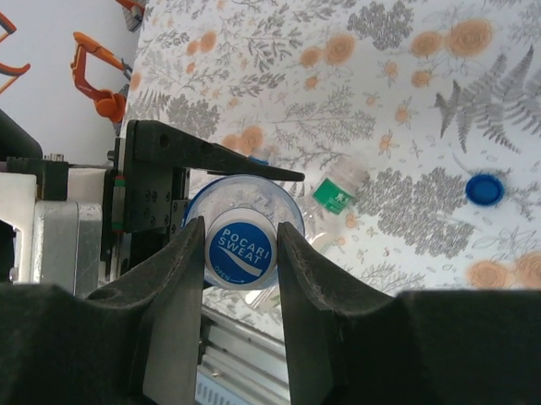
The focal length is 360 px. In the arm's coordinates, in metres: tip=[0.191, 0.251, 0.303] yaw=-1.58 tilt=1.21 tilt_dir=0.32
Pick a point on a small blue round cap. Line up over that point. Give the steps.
Small blue round cap: pixel (485, 190)
Where the gripper would land: (242, 228)
Error right in the picture ≈ 0.054 m
Error up in the picture ≈ 0.053 m
Picture right, in the arm's axes = (cos(yaw), sin(yaw)) = (cos(-1.58), sin(-1.58)) = (-0.009, -1.000)
Picture up, in the arm's axes = (-sin(yaw), cos(yaw)) = (1.000, -0.009)
Move = error right × picture right + error up × picture up = 0.054 × (-0.009, -1.000) + 0.053 × (1.000, -0.009) = (0.053, -0.054) m
New position = tip + move = (0.191, 0.251) + (0.053, -0.054) = (0.244, 0.197) m
Length of the move = √(0.053² + (-0.054)²) = 0.076 m
Lined up before moving (within 0.02 m)? 0.076 ≥ 0.02, so no
